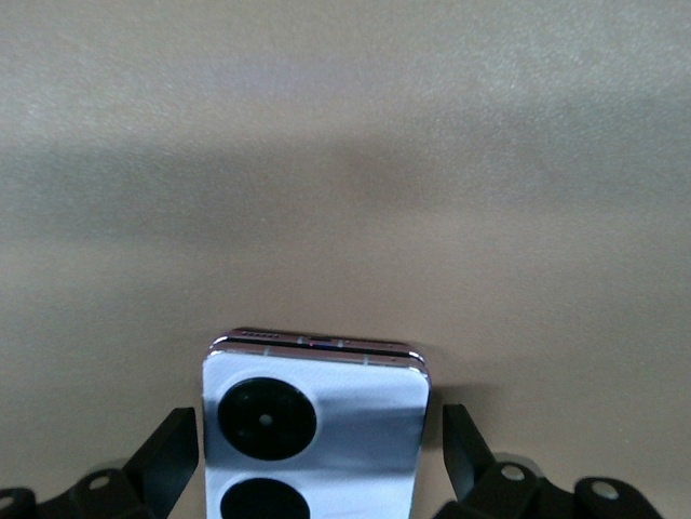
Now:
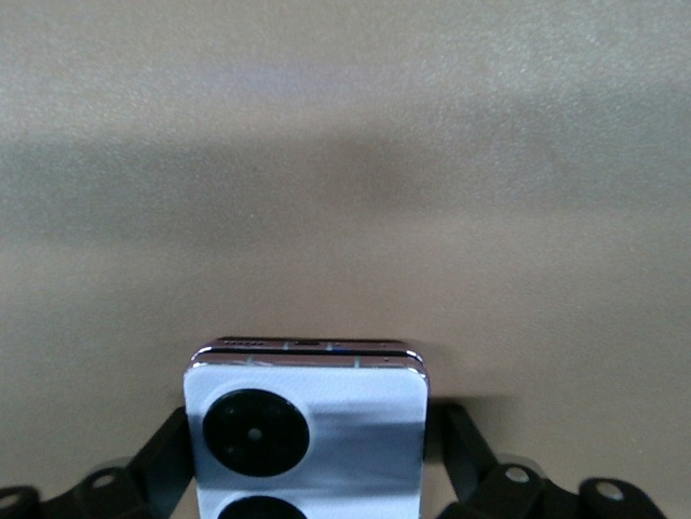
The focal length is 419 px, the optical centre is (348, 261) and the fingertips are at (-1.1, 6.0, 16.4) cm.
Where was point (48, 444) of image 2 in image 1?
[71, 434]
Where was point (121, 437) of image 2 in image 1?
[138, 427]
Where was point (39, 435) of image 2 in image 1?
[63, 425]
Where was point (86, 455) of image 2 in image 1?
[106, 444]
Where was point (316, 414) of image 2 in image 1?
[324, 404]
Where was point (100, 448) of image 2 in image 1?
[119, 437]
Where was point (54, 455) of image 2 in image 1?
[77, 444]
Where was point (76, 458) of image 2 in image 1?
[96, 447]
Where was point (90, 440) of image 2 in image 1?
[110, 430]
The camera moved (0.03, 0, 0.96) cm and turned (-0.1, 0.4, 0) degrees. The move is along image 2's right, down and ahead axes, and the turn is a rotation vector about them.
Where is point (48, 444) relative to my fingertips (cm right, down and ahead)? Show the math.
Same point in image 1: (71, 434)
Lens distortion: small
Without the rotation = (71, 434) rotated by (0.1, -0.4, 0) degrees = (67, 434)
Shift in x = 67 - 48 = 19 px
Pixels from centre = 67 - 348 = -281 px
Depth = (focal length * move right - pixels from centre * move ahead) / shift = (419 * 0.03 - (-281) * 0.96) / 19 = (12.57 - (-269.76)) / 19 = 282.33 / 19 = 14.9 cm
Right of the camera ~ -10.8 cm
Down from the camera ~ 6.6 cm
Offset = (right, down, depth) - fingertips = (-10.8, 6.6, 14.9) - (-1.1, 6.0, 16.4) = (-9.7, 0.6, -1.5) cm
Is that point where the fingertips would close? no
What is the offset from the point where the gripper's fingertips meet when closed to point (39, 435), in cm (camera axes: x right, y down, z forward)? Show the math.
Same point in image 1: (63, 425)
Lens distortion: small
Without the rotation = (63, 425) rotated by (0.1, -0.4, 0) degrees = (59, 425)
Shift in x = 59 - 39 = 20 px
Pixels from centre = 59 - 348 = -289 px
Depth = (focal length * move right - pixels from centre * move ahead) / shift = (419 * 0.03 - (-289) * 0.96) / 20 = (12.57 - (-277.44)) / 20 = 290.01 / 20 = 14.5 cm
Right of the camera = (x - centre x) * depth / focal length = (39 - 348) * 14.5 / 419 = -10.7 cm
Down from the camera = (y - centre y) * depth / focal length = (435 - 261) * 14.5 / 419 = 6.0 cm
Offset = (right, down, depth) - fingertips = (-10.7, 6.0, 14.5) - (-1.1, 6.0, 16.4) = (-9.6, 0.0, -1.9) cm
Is that point where the fingertips would close? no
